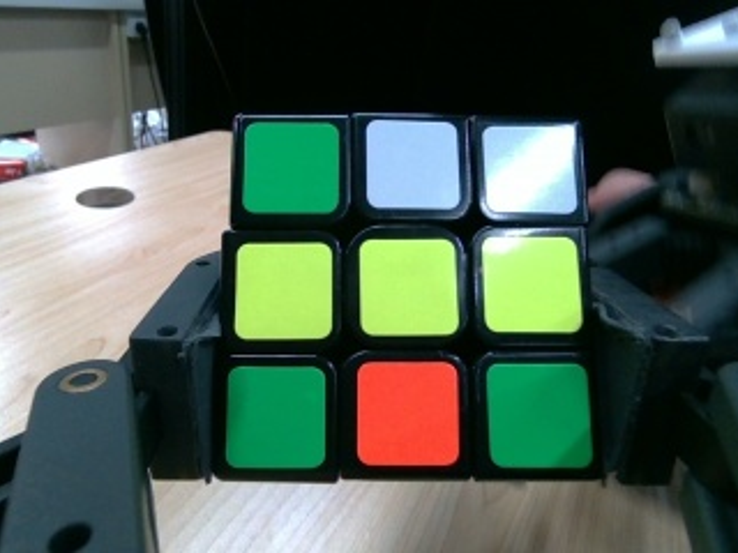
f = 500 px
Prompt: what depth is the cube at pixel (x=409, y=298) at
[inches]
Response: Roughly 3.3 inches

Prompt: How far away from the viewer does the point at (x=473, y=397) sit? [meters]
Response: Roughly 0.083 meters

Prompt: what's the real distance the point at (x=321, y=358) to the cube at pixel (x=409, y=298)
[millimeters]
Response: Roughly 18 millimeters

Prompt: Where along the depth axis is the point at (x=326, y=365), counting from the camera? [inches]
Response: Roughly 3.2 inches

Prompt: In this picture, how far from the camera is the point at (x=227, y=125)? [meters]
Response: Roughly 1.435 meters

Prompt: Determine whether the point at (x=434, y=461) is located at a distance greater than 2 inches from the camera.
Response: Yes

